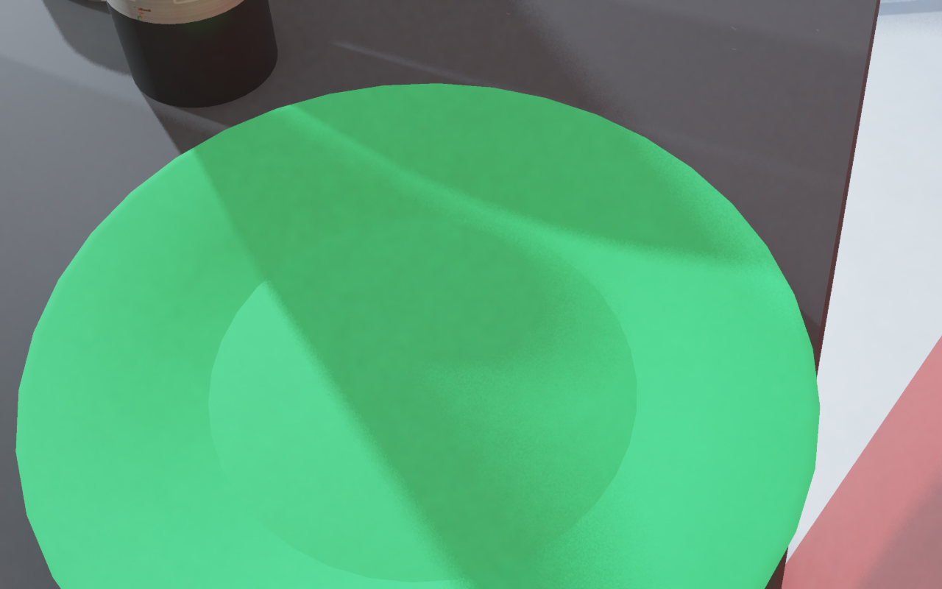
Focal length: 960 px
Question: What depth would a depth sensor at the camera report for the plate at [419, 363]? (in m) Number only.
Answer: 0.304

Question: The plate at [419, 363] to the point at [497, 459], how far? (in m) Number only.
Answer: 0.041

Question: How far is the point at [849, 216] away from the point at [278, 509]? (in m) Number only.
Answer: 1.040

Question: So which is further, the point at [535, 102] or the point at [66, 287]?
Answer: point at [535, 102]

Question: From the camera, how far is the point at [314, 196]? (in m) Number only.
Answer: 0.340

